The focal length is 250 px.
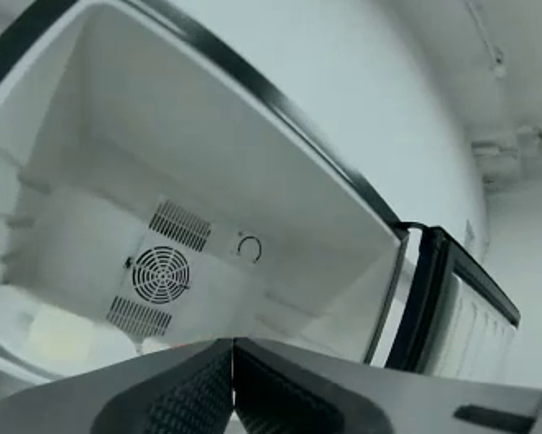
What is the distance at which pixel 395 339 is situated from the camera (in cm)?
24.9

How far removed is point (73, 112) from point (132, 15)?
11.1 centimetres

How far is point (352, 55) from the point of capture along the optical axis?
962 millimetres

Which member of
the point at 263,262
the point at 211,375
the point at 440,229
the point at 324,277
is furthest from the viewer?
the point at 263,262

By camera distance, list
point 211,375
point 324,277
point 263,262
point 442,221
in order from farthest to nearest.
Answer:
1. point 442,221
2. point 263,262
3. point 324,277
4. point 211,375

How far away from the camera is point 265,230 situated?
1.332ft

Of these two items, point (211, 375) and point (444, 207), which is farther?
point (444, 207)

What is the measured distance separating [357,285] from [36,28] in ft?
1.217

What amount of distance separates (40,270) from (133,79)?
254mm

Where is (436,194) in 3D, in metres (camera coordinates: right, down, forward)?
(0.991, -0.133, 1.391)

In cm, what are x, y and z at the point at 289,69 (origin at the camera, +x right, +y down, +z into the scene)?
(7.2, -47.3, 74.3)

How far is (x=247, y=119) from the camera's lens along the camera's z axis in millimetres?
176

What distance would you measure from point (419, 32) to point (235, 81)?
2.179m

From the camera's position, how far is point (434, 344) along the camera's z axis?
23.8cm

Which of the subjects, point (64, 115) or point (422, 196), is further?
point (422, 196)

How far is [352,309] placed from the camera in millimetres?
290

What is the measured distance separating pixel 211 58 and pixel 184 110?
53mm

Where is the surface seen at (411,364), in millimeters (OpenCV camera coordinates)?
(151, 150, 226)

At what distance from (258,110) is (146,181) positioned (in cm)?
21.4

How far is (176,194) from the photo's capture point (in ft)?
1.093

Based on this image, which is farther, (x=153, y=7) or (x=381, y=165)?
(x=381, y=165)

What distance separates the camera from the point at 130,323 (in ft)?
0.952

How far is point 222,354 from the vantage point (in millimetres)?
93
